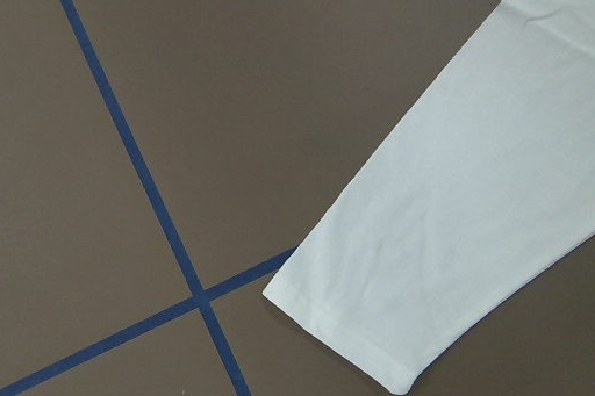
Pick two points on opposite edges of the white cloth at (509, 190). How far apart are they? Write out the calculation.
Real size: about 15.6 cm
Opposite edges: (412, 108), (574, 245)
Size in pixels = sqrt((574 - 412)^2 + (245 - 108)^2) = 212 px
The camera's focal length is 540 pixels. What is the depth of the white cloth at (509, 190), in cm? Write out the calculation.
Depth = focal length * real size / size in pixels = 540 * 15.6 / 212 = 39.7 cm
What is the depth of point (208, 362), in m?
0.422
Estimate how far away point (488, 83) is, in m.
0.420
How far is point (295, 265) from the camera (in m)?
0.421
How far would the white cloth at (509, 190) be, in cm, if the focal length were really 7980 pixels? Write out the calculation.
Depth = focal length * real size / size in pixels = 7980 * 15.6 / 212 = 587.2 cm
